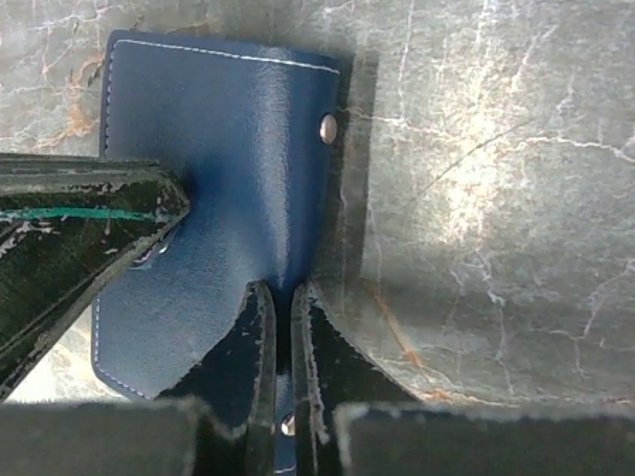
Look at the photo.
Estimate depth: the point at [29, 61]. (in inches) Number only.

8.4

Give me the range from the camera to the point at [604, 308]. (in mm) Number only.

120

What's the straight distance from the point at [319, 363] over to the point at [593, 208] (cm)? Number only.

6.3

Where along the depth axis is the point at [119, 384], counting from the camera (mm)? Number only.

186

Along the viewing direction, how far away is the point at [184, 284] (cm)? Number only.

16.1

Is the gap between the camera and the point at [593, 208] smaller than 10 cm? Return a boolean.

false

